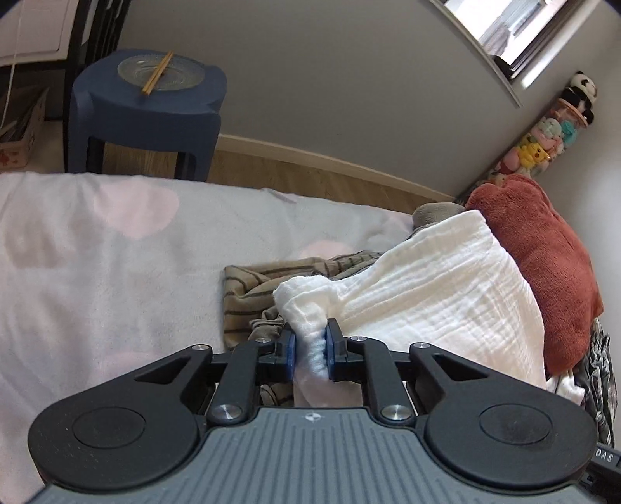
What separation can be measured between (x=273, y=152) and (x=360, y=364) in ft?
3.94

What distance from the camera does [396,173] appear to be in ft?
4.96

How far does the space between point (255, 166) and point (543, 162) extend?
173.6 centimetres

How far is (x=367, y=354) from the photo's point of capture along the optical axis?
92 mm

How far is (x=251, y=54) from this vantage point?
76.5 centimetres

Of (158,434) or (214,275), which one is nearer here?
(158,434)

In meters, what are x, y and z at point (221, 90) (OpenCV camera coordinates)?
(-0.145, -0.272, 0.394)

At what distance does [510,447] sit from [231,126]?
1171 millimetres

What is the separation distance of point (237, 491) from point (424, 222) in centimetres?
36.2

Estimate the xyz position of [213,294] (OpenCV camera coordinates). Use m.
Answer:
(-0.066, 0.025, 0.190)

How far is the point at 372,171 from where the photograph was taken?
144.3 centimetres

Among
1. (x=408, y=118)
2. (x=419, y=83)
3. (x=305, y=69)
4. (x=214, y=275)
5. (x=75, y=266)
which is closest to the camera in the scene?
(x=75, y=266)

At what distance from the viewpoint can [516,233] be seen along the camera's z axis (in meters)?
0.29

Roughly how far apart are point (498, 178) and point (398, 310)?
1934 mm

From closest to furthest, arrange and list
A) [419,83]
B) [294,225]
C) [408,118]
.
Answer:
1. [294,225]
2. [419,83]
3. [408,118]

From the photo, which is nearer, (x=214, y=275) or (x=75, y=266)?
(x=75, y=266)

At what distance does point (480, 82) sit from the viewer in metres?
1.04

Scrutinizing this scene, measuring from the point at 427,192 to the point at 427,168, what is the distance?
0.681ft

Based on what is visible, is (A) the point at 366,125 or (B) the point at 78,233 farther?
(A) the point at 366,125

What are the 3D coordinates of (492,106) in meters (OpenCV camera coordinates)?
(0.991, -0.825, 1.181)

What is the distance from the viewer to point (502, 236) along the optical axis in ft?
0.98

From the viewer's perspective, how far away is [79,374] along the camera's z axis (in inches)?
4.32

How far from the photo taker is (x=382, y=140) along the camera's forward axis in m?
1.27
